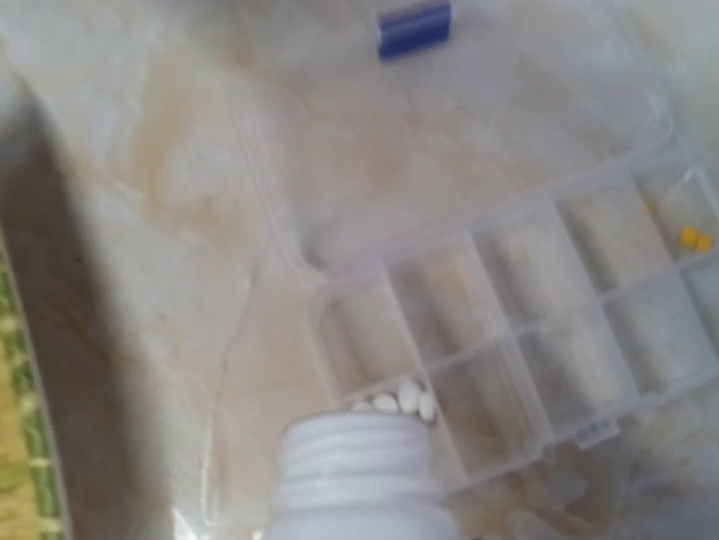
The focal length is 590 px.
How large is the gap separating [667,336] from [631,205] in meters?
0.042

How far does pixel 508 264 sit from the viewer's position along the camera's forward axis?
0.176 m

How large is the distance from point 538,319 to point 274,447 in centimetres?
8.7

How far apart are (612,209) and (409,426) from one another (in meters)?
0.120

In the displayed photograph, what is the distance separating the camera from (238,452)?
0.169 metres

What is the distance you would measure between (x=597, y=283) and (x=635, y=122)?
0.191 ft

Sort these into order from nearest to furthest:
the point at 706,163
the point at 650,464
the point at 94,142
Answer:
the point at 650,464 → the point at 706,163 → the point at 94,142

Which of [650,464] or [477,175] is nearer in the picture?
[650,464]

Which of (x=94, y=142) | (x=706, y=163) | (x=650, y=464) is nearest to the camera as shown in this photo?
(x=650, y=464)

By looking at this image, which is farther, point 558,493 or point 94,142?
point 94,142

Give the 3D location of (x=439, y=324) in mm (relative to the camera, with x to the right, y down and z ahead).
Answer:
(24, 16, 173)

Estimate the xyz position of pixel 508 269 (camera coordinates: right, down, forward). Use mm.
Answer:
(45, 0, 175)

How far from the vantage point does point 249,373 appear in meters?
0.175

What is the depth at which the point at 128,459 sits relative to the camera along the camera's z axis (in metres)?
0.171

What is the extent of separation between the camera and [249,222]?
0.187 metres

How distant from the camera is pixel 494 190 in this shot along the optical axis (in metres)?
0.182

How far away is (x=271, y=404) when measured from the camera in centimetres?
17.2

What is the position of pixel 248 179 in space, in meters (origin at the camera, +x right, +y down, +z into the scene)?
(-0.036, -0.030, 0.191)

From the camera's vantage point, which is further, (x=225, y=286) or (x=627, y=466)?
(x=225, y=286)

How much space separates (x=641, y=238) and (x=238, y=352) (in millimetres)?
130

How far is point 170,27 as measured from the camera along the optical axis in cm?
21.1

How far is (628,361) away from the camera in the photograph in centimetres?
16.5

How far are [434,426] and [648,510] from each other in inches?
2.68
